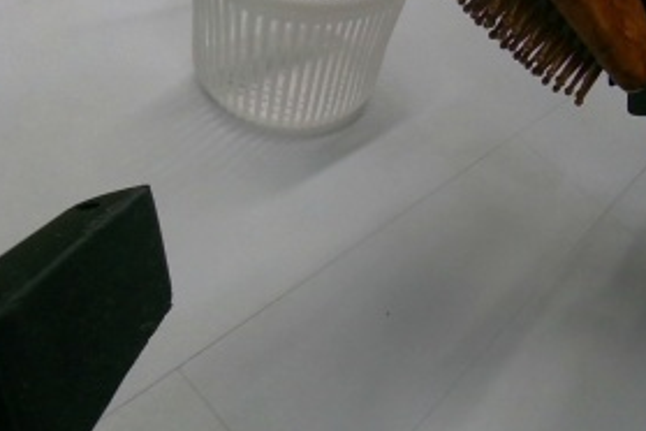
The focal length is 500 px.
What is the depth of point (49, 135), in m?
0.268
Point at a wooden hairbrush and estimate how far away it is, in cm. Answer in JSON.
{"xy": [598, 22], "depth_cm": 16.1}
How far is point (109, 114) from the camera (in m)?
0.289
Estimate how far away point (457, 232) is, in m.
0.321
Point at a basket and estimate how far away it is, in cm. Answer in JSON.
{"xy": [292, 28], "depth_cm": 25.9}
